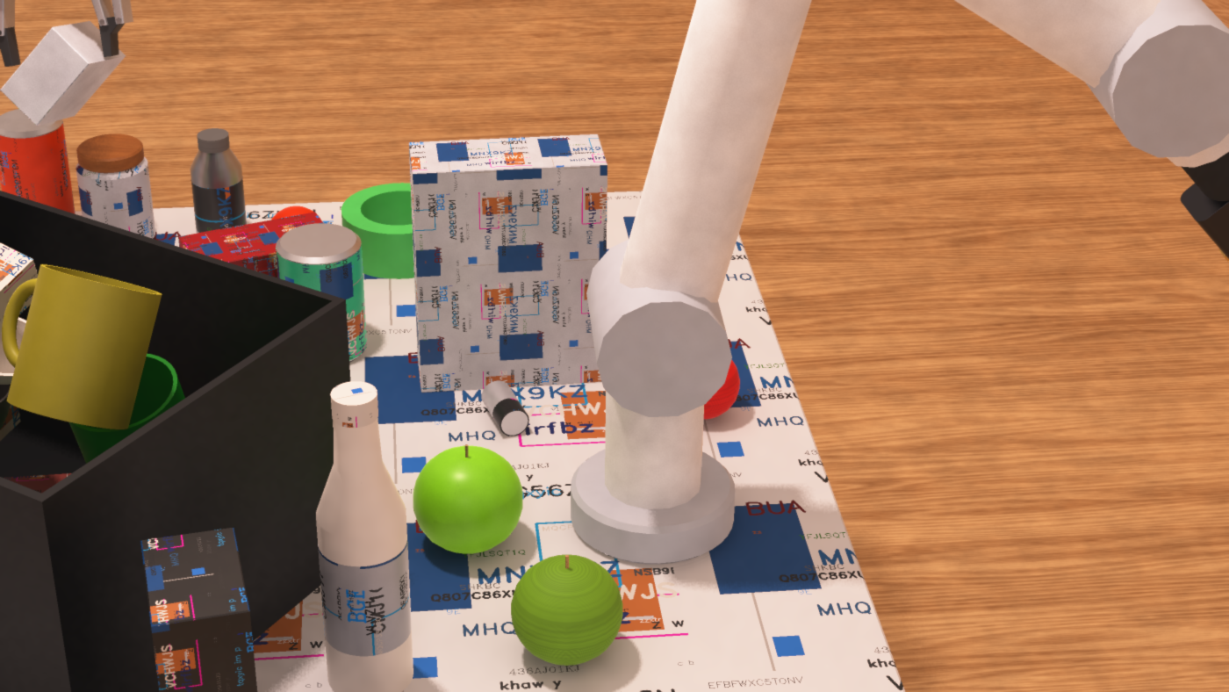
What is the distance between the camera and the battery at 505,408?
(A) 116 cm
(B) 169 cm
(B) 169 cm
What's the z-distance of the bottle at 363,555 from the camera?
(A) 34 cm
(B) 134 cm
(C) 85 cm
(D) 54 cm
(B) 134 cm
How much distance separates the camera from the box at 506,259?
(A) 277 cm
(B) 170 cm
(B) 170 cm
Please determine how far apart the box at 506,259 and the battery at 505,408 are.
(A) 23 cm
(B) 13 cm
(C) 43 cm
(B) 13 cm
